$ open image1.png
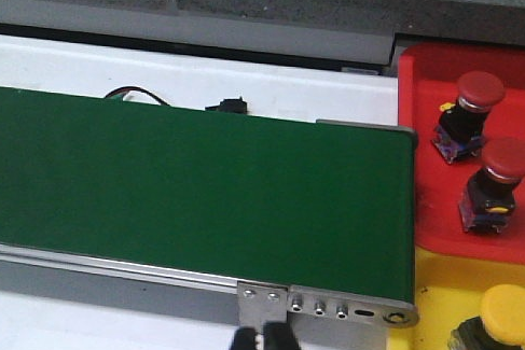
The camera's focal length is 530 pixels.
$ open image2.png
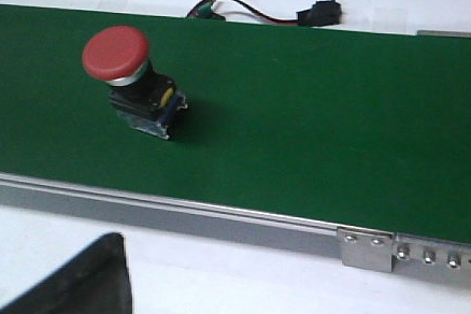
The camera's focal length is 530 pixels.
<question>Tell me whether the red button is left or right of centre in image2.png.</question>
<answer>left</answer>
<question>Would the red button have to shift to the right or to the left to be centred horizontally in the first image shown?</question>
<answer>left</answer>
